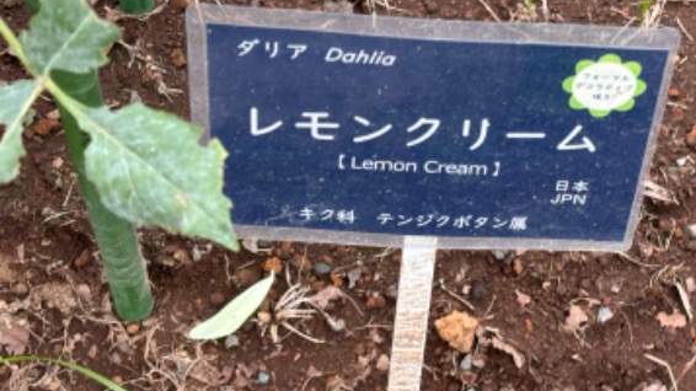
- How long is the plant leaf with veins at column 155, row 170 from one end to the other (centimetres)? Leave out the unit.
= 7.9
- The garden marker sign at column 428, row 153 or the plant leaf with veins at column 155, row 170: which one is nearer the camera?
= plant leaf with veins
